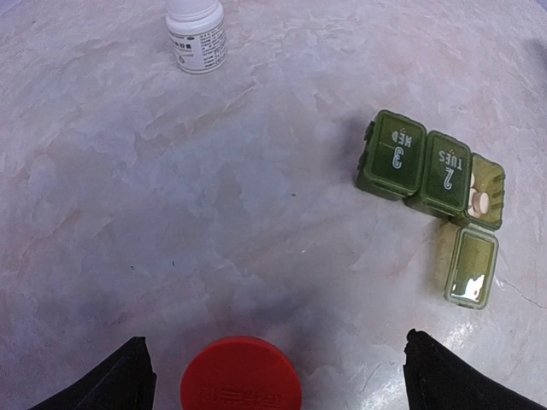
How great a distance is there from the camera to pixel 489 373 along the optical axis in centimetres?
12.7

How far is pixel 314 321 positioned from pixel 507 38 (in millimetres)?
350

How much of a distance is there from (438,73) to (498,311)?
0.570 feet

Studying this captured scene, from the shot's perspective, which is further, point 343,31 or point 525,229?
point 343,31

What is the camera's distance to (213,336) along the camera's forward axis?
13.1 cm

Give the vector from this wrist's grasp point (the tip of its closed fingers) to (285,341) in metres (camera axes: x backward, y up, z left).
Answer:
(-0.037, -0.013, -0.004)

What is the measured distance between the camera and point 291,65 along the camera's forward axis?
183mm

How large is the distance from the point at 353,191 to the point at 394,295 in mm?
58

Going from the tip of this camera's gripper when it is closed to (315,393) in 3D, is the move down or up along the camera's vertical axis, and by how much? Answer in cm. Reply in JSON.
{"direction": "down", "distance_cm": 3.9}

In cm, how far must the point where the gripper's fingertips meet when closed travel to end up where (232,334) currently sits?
4.3

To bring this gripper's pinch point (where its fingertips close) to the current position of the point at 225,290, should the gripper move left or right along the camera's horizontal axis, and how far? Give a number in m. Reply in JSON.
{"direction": "left", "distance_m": 0.024}

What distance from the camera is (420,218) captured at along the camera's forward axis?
154 millimetres

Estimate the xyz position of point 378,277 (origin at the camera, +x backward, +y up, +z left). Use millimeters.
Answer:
(-143, -36, -52)

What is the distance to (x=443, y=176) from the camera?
0.441 ft

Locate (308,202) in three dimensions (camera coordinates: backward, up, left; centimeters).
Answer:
(-15.4, 0.2, -1.8)

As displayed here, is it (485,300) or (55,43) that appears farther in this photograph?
(55,43)

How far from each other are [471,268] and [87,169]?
0.716ft

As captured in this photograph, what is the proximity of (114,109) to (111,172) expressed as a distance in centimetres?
4.5

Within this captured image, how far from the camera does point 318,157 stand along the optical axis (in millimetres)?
162

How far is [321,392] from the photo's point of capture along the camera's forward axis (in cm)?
12.4

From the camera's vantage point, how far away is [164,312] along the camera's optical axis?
13.3 centimetres

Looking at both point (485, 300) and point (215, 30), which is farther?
point (215, 30)

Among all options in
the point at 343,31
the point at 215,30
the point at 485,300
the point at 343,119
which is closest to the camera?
the point at 485,300

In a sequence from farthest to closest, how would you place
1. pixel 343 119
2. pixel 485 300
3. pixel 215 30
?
1. pixel 343 119
2. pixel 215 30
3. pixel 485 300

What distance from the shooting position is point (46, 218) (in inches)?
5.62

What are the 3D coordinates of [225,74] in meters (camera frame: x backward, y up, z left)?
(-0.178, 0.083, 0.031)

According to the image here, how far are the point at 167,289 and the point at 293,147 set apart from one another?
0.326 ft
